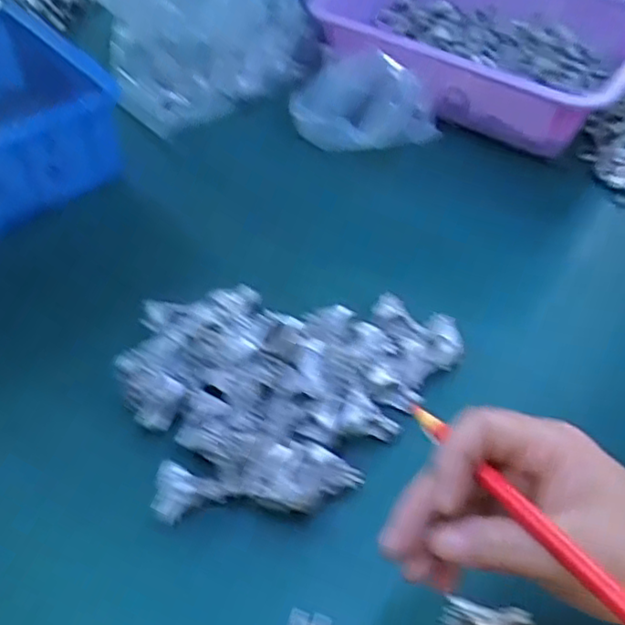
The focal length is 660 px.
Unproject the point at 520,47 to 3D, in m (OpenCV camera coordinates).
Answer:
(0.199, -0.253, 0.628)

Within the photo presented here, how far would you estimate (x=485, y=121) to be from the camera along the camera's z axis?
59.2 centimetres

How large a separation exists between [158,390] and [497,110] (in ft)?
1.230

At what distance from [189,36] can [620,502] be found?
0.575 metres

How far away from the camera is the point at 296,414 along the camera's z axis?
1.342ft

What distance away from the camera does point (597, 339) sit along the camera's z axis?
1.699 feet

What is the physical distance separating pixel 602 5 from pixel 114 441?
54.5cm

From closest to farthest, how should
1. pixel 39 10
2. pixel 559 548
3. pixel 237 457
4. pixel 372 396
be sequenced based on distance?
1. pixel 559 548
2. pixel 237 457
3. pixel 372 396
4. pixel 39 10

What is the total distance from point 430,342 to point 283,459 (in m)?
0.142

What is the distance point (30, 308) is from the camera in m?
0.526

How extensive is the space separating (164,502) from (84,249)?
0.250m

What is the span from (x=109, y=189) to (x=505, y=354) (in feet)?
1.182

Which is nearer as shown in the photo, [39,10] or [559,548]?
[559,548]

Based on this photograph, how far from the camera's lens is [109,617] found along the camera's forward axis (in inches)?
13.74

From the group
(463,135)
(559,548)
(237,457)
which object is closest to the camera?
(559,548)

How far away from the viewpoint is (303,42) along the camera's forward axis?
69.2cm

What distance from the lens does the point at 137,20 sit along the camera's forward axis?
645 mm

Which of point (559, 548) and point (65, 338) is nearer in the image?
point (559, 548)

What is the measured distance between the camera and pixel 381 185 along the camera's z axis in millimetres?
579

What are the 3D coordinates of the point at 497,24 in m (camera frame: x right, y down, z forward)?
(0.182, -0.283, 0.644)

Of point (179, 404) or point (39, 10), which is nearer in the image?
point (179, 404)

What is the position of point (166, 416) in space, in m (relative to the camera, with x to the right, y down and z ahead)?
(-0.092, 0.065, 0.413)

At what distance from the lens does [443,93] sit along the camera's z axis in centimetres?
58.3
